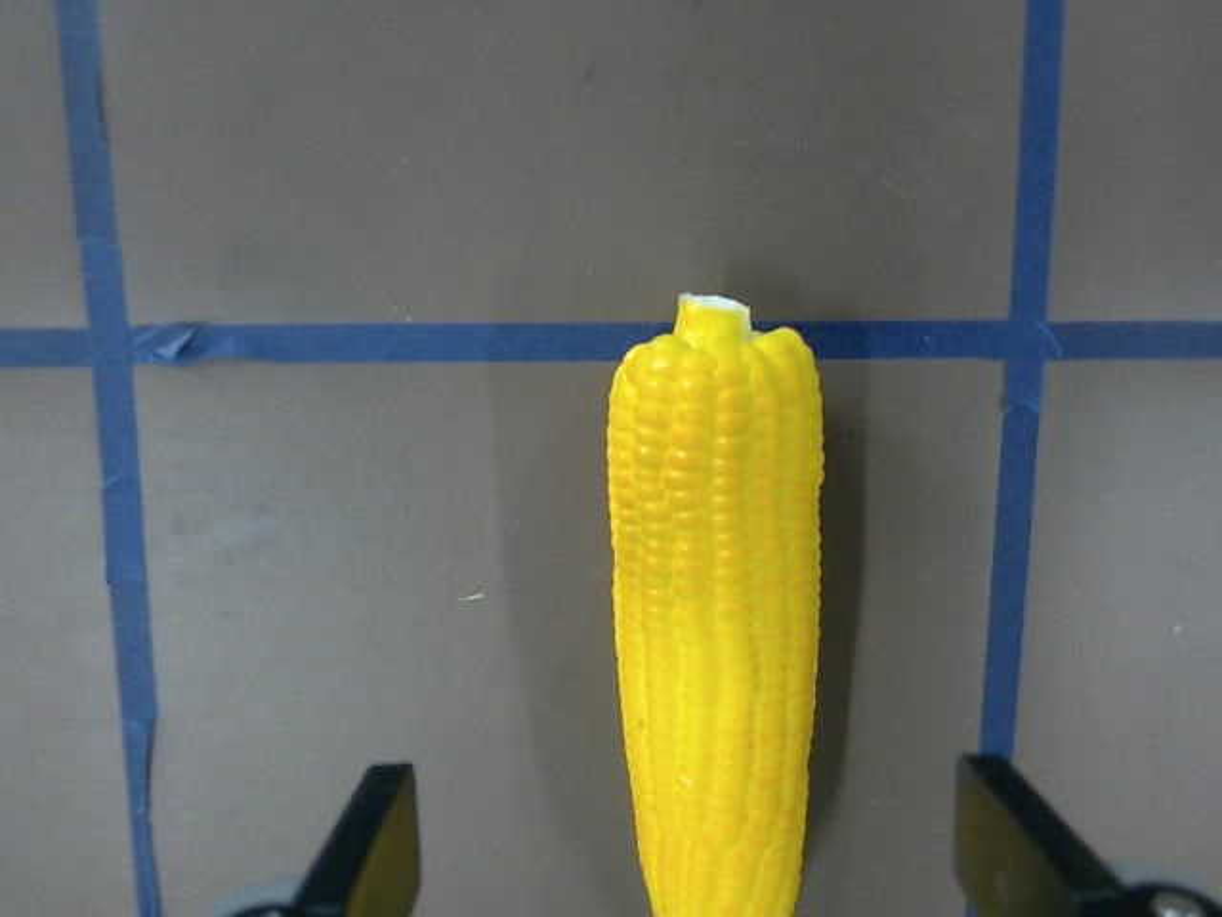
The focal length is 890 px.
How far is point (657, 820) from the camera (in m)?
0.21
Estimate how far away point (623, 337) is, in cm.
23.1
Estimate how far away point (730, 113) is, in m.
0.22
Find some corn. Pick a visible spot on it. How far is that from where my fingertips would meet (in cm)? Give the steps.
Where the fingertips would meet: pixel (681, 780), depth ≈ 16.0 cm
Corn: pixel (715, 428), depth ≈ 19.0 cm
Ahead = object depth − fingertip depth = 19.0 − 16.0 = 3.0 cm
Right of the fingertips ≈ 0.9 cm
Down from the fingertips ≈ -6.5 cm
Straight-line distance = √(ahead² + right² + down²) = √(3.0² + 0.9² + (-6.5)²) = 7.2 cm
